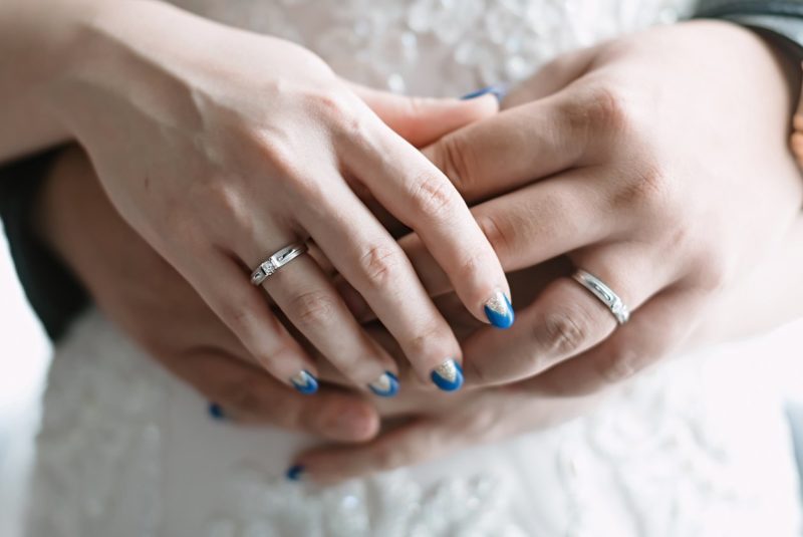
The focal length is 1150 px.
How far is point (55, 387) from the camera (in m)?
0.399
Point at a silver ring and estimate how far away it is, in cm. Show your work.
Pixel: (603, 294)
Opposite edges: (577, 270), (628, 318)
Apparent size = sqrt((628 - 577)**2 + (318 - 270)**2) = 70 px
True size ~ 2.0 cm
Distance = focal length * true size / apparent size = 1150 * 2.0 / 70 = 32.9 cm
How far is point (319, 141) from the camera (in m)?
0.316
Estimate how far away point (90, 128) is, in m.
0.339
